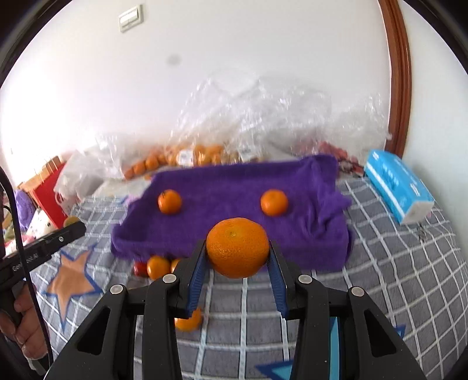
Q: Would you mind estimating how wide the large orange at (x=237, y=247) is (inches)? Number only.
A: 1.5
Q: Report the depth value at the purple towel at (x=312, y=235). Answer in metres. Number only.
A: 0.230
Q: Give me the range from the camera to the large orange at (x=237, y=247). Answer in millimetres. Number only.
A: 100
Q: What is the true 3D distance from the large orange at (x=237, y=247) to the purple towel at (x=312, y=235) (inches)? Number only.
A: 6.6
